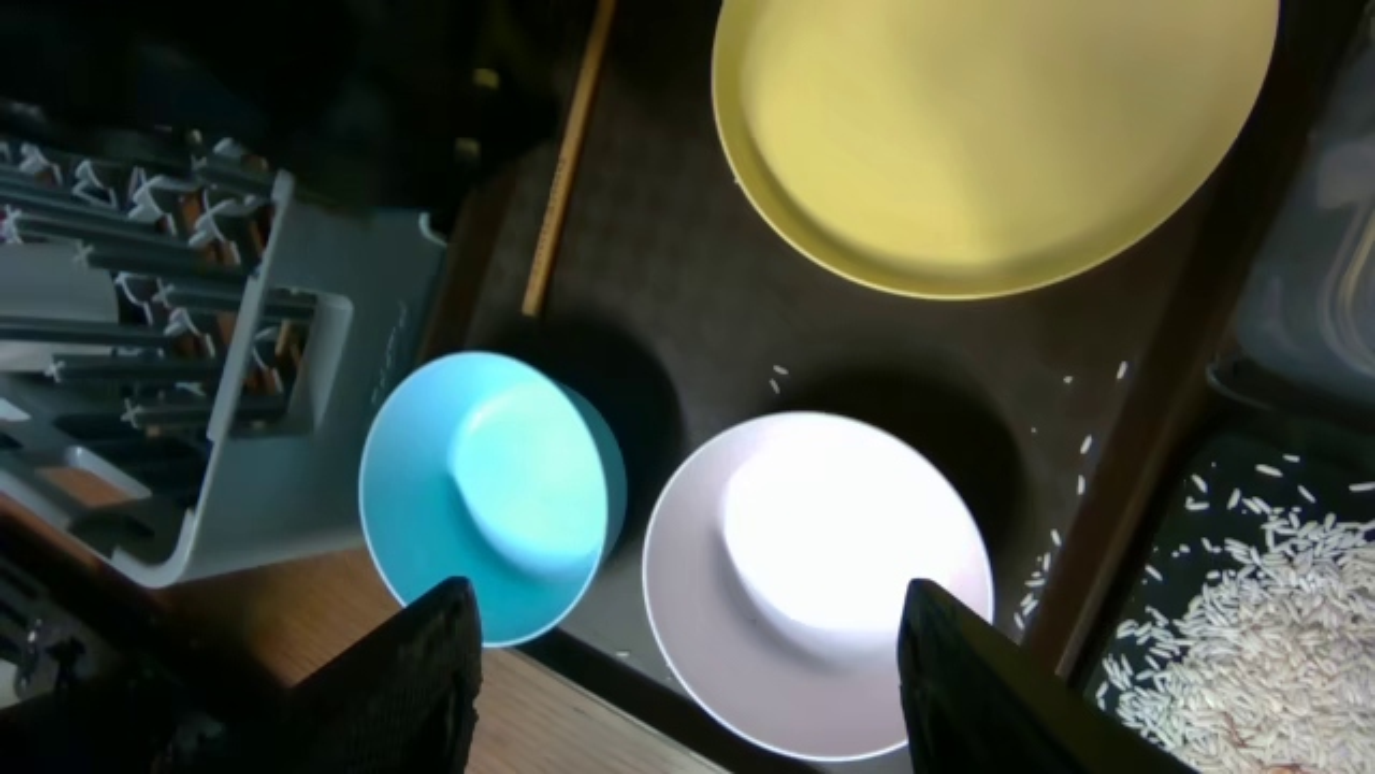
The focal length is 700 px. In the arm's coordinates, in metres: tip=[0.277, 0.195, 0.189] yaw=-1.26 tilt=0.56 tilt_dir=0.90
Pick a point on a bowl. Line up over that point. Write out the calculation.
Bowl: at (808, 514)
Spot straight below the gripper: (840, 488)
Gap right in the image ≈ -0.012 m
Gap up in the image ≈ -0.011 m
Image right, in the arm's axes = (cos(yaw), sin(yaw)) = (cos(-1.26), sin(-1.26)) = (0.306, -0.952)
Image up, in the arm's axes = (-sin(yaw), cos(yaw)) = (0.952, 0.306)
Move = gap right × image right + gap up × image up = -0.012 × (0.306, -0.952) + (-0.011) × (0.952, 0.306) = (-0.014, 0.008) m
Target = tip + move = (0.277, 0.195) + (-0.014, 0.008) = (0.263, 0.203) m
Length of the move = √((-0.014)² + 0.008²) = 0.016 m
Already lined up (within 0.02 m)? 0.016 < 0.02, so yes
